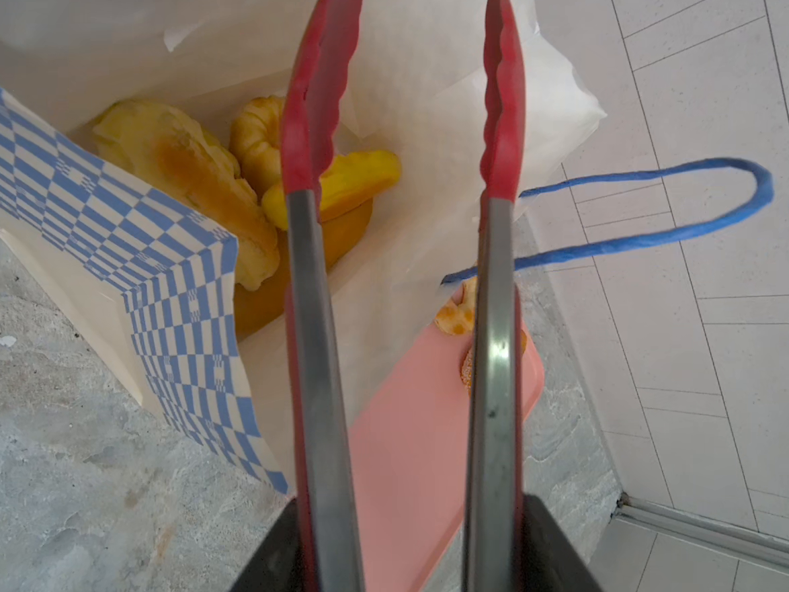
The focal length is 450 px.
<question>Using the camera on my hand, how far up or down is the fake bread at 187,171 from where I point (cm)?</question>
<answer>1.1 centimetres up.</answer>
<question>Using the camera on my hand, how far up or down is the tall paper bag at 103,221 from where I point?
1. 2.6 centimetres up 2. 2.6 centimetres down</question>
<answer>1</answer>
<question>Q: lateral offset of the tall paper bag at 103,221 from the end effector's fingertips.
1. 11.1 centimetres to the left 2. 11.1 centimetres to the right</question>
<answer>1</answer>
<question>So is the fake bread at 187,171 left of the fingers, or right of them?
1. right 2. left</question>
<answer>2</answer>
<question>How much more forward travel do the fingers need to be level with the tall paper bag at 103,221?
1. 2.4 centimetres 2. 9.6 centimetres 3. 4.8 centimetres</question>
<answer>2</answer>
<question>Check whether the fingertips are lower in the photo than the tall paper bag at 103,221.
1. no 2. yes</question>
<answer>2</answer>
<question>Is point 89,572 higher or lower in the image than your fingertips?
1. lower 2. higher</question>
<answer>1</answer>
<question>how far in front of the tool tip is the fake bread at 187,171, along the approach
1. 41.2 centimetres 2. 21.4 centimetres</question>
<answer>2</answer>
